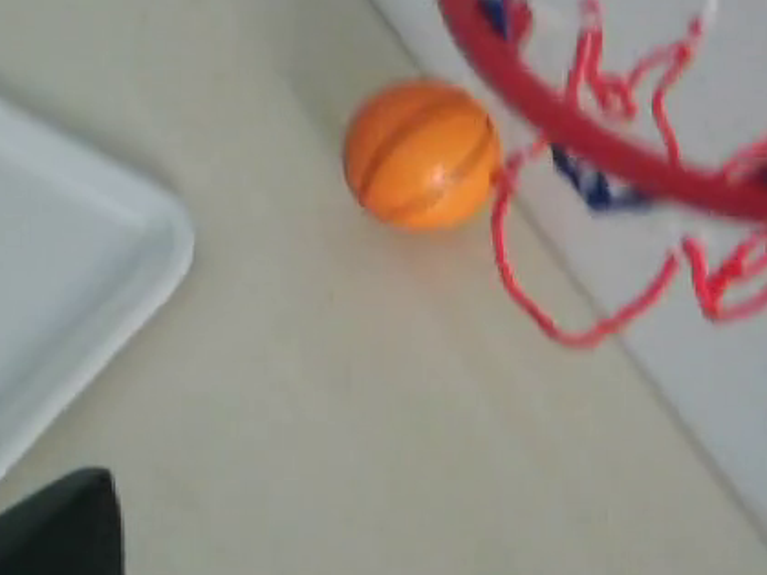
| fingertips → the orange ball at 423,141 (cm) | 22.2 |
